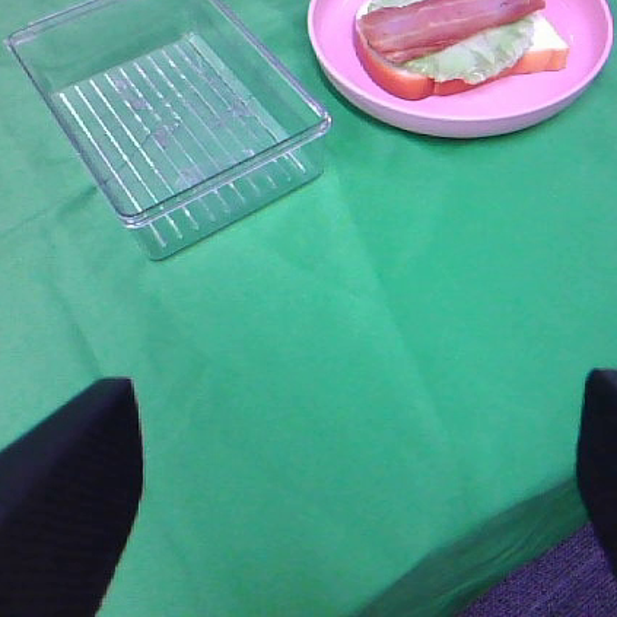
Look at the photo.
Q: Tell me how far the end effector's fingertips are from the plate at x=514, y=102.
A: roughly 40.4 cm
